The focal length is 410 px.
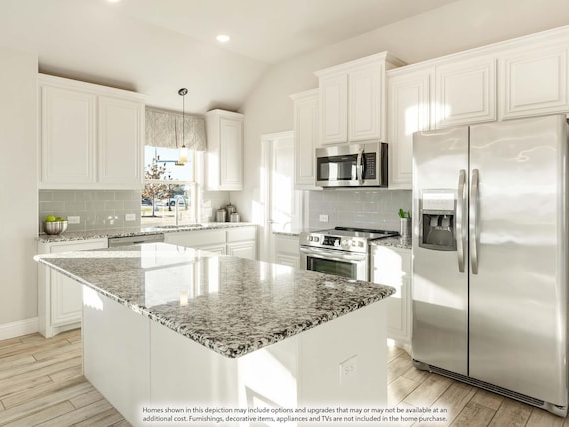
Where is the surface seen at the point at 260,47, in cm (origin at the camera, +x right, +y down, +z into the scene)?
(-28, -193, 483)

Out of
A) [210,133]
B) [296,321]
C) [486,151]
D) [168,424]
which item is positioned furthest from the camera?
[210,133]

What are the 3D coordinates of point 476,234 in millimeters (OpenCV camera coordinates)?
(1257, 138, 2680)

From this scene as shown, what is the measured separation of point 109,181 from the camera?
14.7 ft

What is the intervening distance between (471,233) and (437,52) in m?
2.01

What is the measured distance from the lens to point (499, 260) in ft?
8.51

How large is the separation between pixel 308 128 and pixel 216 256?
230 cm

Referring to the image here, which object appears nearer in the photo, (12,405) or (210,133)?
(12,405)

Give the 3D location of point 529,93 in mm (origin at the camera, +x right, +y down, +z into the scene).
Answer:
(1741, -853, 2900)

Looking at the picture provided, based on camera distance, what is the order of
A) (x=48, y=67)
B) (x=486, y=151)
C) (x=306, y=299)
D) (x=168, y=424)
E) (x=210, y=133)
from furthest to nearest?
(x=210, y=133) → (x=48, y=67) → (x=486, y=151) → (x=168, y=424) → (x=306, y=299)

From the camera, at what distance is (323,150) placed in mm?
4151

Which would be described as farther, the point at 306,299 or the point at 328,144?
the point at 328,144

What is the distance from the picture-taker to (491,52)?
308cm

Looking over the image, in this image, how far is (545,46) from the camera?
9.26 feet

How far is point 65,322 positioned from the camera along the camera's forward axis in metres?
3.96

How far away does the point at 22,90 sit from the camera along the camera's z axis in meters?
3.87

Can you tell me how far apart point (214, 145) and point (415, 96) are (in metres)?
2.95

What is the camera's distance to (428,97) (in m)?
3.47

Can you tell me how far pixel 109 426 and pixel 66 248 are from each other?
79.9 inches

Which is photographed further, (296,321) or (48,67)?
(48,67)

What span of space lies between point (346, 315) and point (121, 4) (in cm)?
356

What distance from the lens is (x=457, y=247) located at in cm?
277

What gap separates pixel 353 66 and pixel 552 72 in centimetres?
170
